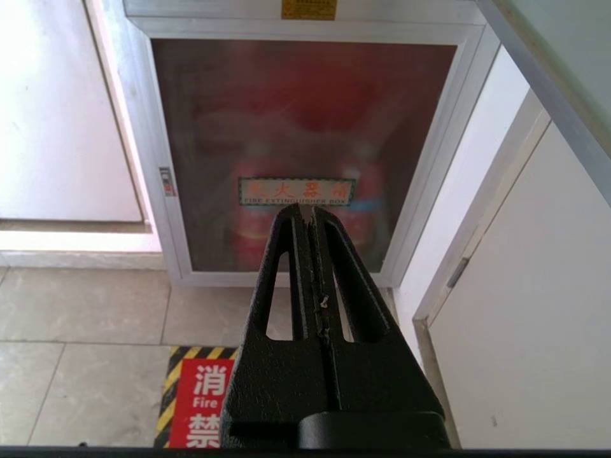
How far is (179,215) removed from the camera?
1.047 metres

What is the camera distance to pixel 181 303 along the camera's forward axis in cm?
138.7

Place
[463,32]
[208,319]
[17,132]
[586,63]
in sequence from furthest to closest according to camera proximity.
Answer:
[208,319] → [17,132] → [463,32] → [586,63]

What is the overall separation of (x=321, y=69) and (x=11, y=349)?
4.084ft

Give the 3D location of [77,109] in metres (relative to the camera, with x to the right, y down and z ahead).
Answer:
(-0.606, -0.320, 1.049)

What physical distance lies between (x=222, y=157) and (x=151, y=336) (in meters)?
0.707

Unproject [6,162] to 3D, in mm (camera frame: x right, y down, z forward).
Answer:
(-887, -198, 1150)

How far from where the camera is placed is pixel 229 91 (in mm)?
816

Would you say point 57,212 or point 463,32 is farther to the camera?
point 57,212

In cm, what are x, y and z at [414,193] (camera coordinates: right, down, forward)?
(26.5, -8.8, 104.4)

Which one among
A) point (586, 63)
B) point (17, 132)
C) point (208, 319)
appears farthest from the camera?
point (208, 319)

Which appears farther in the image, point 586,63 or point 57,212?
point 57,212

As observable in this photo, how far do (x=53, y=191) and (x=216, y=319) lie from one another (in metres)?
0.660

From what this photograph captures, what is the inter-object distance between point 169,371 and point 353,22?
1060 mm

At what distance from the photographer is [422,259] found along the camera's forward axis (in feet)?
3.777

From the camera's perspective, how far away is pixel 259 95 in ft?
2.708

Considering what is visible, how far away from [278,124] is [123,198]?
67.1 cm

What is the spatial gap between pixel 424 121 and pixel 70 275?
1281 mm

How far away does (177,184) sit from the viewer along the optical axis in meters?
0.974

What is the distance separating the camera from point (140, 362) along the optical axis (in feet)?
4.073

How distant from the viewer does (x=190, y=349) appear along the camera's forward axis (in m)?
1.278

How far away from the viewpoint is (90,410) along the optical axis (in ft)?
3.687
